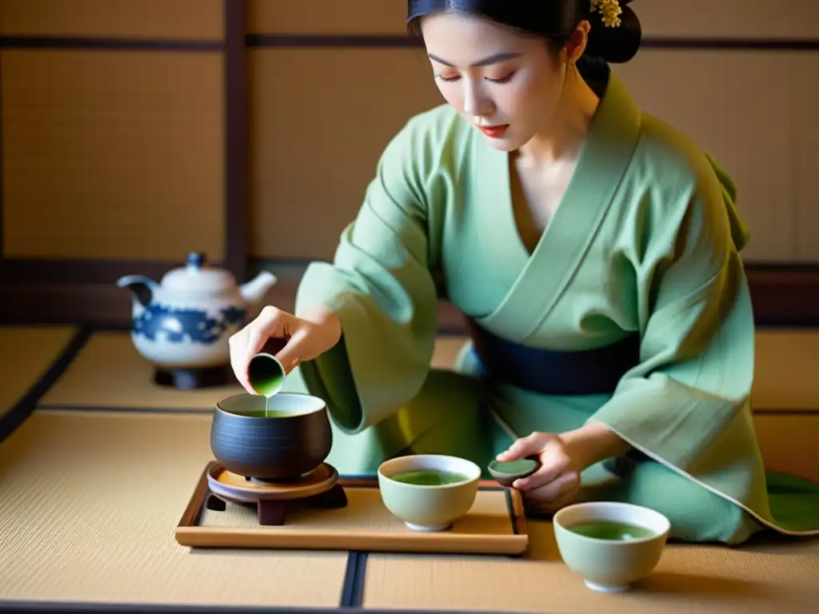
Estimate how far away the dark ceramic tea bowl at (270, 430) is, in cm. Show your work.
Endpoints: (210, 436), (332, 436)
True size ~ 19.9 cm
Size in the image = 332 - 210 = 122 px
Focal length ~ 1150 px
Depth = focal length * true size / size in the image = 1150 * 19.9 / 122 = 187.6 cm
